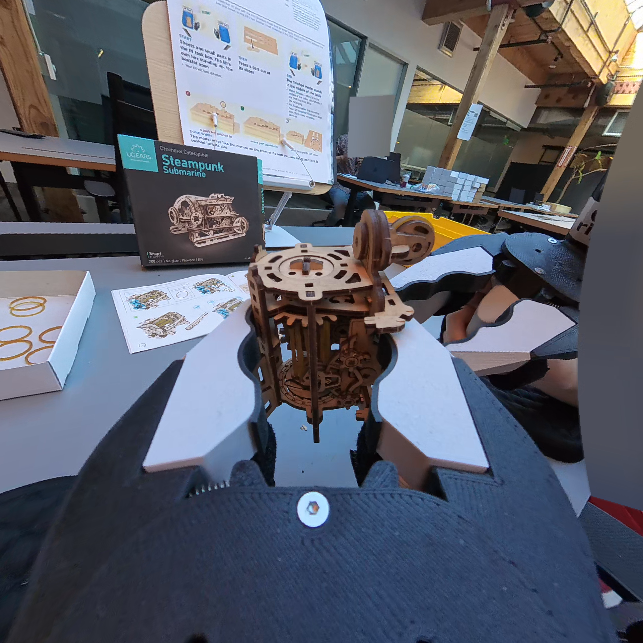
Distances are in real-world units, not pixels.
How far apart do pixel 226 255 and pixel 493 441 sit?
474mm

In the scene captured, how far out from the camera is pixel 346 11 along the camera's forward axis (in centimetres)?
355.2

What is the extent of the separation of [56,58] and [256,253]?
4338 mm

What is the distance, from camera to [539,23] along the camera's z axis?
3.858 m

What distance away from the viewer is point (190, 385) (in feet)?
0.266

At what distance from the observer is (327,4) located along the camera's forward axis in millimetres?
3385

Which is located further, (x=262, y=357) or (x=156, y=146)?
(x=156, y=146)

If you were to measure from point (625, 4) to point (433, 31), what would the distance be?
2.879m

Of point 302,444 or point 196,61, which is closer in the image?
point 302,444

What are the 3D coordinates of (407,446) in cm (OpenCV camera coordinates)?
(2.1, 3.0, 6.5)

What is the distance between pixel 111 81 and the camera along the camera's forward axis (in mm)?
857

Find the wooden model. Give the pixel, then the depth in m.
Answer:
[323, 313], 0.107 m

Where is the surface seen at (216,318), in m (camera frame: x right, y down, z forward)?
(-0.133, -0.004, 0.343)

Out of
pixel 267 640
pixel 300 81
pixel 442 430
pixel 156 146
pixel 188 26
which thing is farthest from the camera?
pixel 300 81

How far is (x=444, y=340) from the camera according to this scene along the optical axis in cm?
23.1

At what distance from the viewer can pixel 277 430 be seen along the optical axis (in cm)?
23.3

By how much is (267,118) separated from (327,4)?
463.1 centimetres

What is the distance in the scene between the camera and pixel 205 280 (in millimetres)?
410
